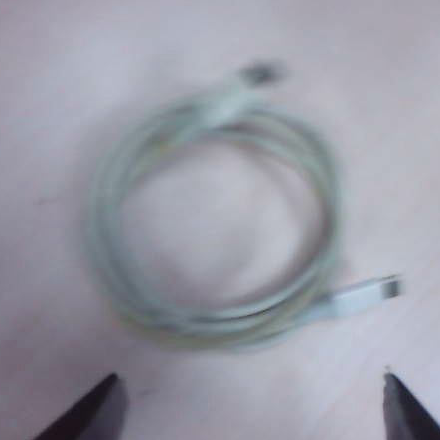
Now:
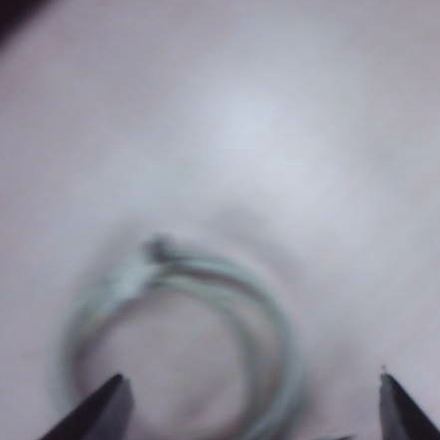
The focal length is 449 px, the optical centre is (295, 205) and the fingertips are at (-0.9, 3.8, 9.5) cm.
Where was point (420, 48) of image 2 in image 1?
out of view
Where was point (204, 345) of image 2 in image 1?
[252, 200]
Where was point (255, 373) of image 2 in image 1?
[302, 227]
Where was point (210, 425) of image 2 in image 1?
[258, 275]
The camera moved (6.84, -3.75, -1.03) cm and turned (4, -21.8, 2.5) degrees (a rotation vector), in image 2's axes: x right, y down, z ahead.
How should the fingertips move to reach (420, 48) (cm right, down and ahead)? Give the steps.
Same point in image 1: out of view, so can't triangulate
Depth by eye ≈ 15.4 cm
Right of the camera = (x - centre x) · depth / focal length = (420 - 295) · 15.4 / 449 = 4.3 cm
Down from the camera = (y - centre y) · depth / focal length = (48 - 205) · 15.4 / 449 = -5.4 cm
Offset = (right, down, depth) - fingertips = (4.3, -5.4, 15.4) - (-0.9, 3.8, 9.5) = (5.2, -9.2, 5.9) cm
Between the fingers? no
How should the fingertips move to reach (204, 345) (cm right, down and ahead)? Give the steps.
Same point in image 1: (252, 200)
Lens distortion: small
With the camera's turn undone = (252, 200) rotated by (-4, 21.8, -2.5) degrees = (427, 230)
Parallax in x = 427 - 204 = 223 px
Pixels from centre = 427 - 295 = 132 px
Depth = (focal length · move right - pixels from centre · move ahead) / parallax = (449 · 6.84 - 132 · (-1.03)) / 223 = (3071.16 - (-135.96)) / 223 = 3207.12 / 223 = 14.4 cm
Right of the camera = (x - centre x) · depth / focal length = (204 - 295) · 14.4 / 449 = -2.9 cm
Down from the camera = (y - centre y) · depth / focal length = (345 - 205) · 14.4 / 449 = 4.5 cm
Offset = (right, down, depth) - fingertips = (-2.9, 4.5, 14.4) - (-0.9, 3.8, 9.5) = (-2.0, 0.7, 4.9) cm
Between the fingers? no
